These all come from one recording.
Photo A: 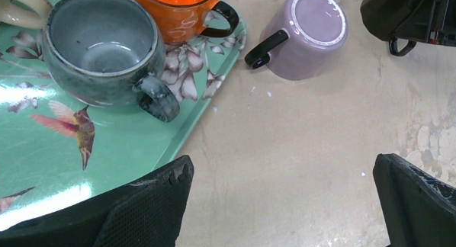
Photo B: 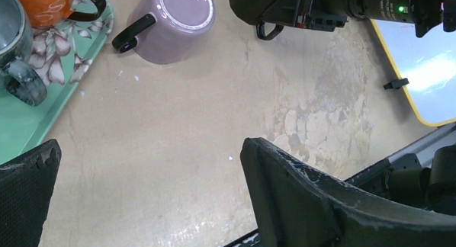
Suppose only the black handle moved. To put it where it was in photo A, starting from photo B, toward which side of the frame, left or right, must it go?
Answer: right
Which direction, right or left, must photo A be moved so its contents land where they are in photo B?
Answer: left
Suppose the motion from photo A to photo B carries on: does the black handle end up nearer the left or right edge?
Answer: left
